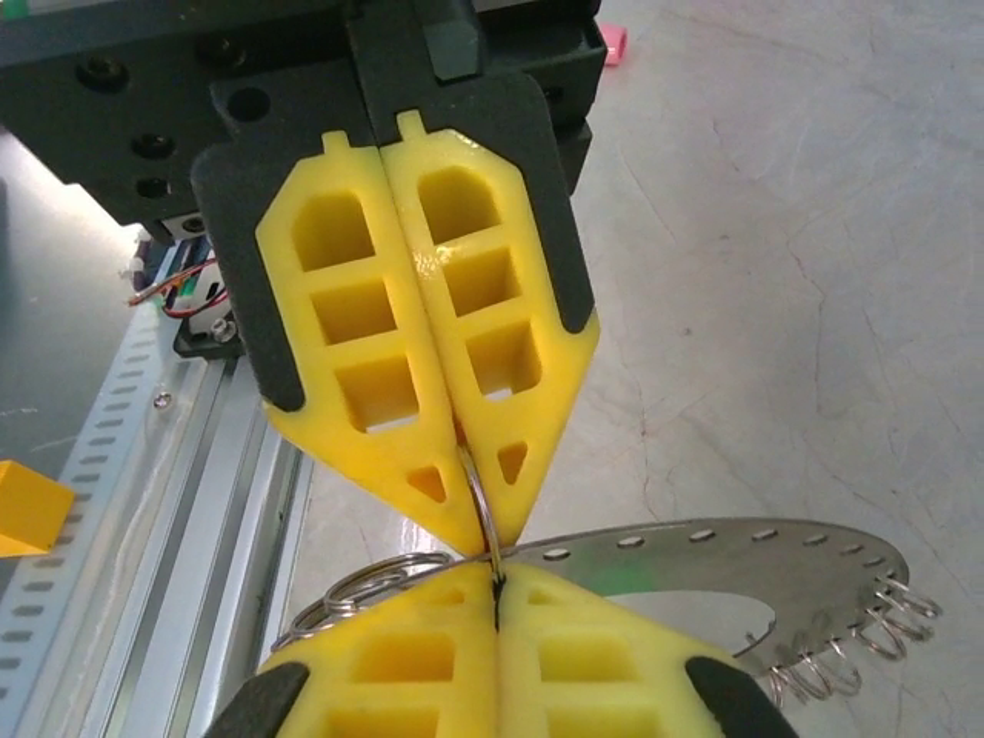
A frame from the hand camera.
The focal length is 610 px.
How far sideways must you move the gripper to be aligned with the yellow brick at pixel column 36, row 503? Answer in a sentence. Laterally, the yellow brick at pixel column 36, row 503 lies away from the gripper tips by 214 mm to the left.
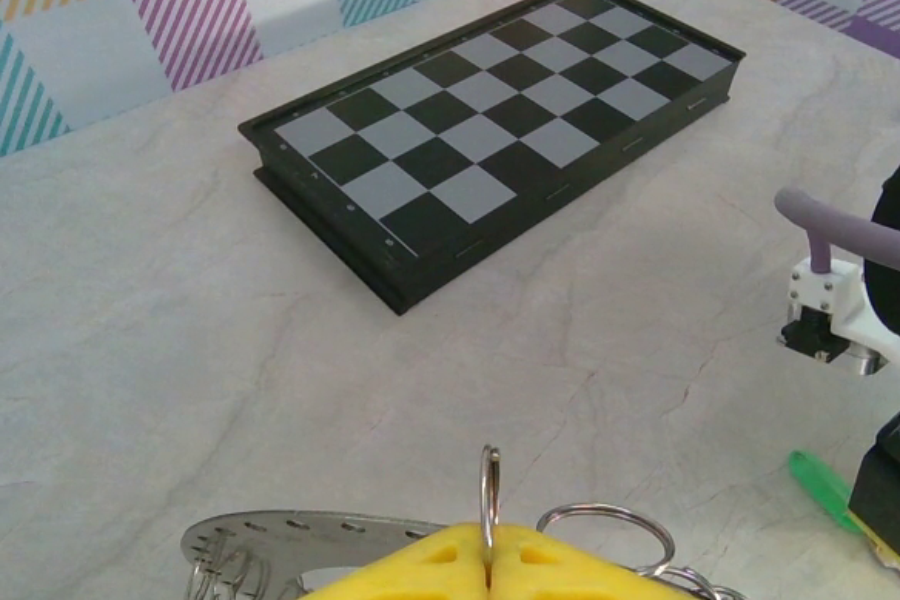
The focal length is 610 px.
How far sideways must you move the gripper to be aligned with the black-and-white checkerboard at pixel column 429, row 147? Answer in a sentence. Laterally, the black-and-white checkerboard at pixel column 429, row 147 lies away from the gripper tips by 37 mm to the left.
